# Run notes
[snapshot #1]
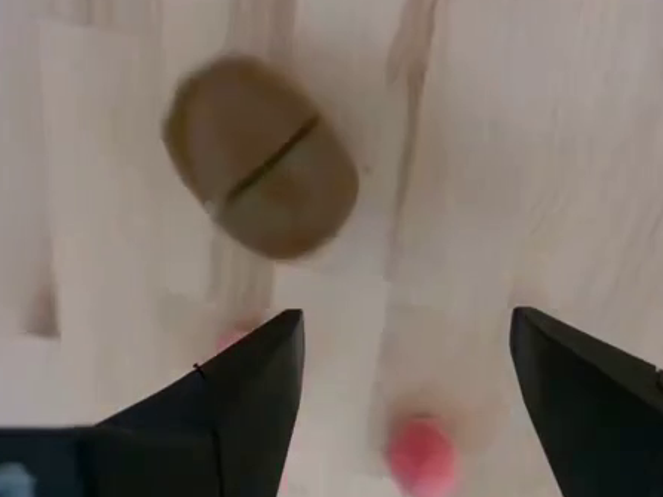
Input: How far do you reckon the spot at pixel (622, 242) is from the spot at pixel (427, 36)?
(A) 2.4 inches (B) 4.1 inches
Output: B
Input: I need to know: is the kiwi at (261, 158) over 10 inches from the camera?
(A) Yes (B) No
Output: B
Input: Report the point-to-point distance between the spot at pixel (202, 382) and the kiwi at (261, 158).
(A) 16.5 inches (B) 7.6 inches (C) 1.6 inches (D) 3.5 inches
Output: D
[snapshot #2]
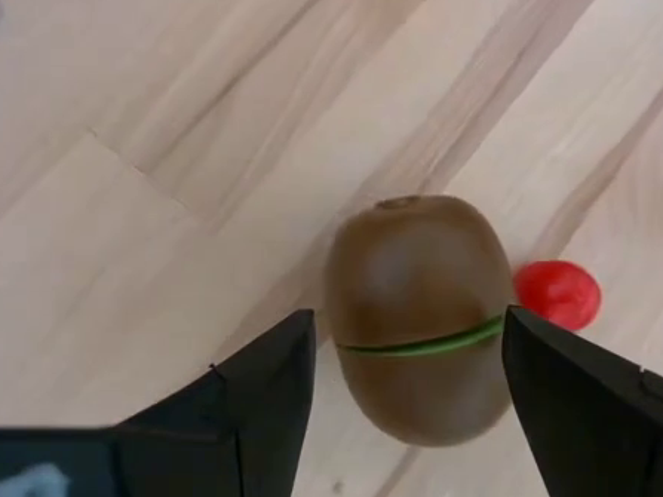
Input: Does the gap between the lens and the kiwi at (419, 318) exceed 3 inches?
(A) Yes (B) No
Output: A
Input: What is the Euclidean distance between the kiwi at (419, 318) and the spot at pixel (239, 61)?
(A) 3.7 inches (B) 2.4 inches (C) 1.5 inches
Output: A
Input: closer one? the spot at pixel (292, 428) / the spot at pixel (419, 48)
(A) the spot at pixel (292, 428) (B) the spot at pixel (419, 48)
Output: A
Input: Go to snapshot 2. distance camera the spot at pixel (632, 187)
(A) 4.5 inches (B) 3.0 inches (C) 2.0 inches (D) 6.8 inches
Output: D
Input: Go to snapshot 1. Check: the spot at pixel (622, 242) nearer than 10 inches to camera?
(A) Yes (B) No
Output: A
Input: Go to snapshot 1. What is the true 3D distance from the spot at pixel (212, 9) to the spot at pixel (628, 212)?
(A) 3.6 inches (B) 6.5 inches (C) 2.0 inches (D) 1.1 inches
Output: B
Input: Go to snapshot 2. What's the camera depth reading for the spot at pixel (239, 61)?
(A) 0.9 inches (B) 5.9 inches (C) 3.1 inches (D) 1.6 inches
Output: B
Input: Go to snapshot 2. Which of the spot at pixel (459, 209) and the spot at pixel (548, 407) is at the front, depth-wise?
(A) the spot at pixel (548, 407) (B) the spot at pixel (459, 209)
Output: A
